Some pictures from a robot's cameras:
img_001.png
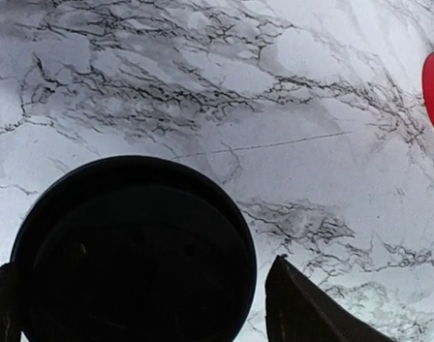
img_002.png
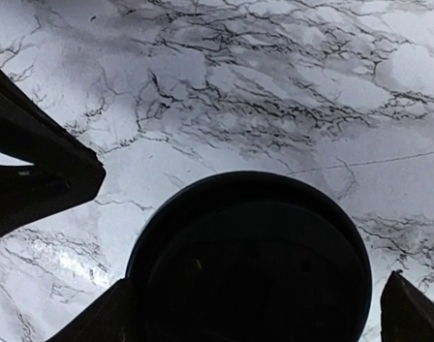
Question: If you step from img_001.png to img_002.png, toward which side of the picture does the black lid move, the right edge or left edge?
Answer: right edge

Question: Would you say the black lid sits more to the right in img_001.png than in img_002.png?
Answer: no

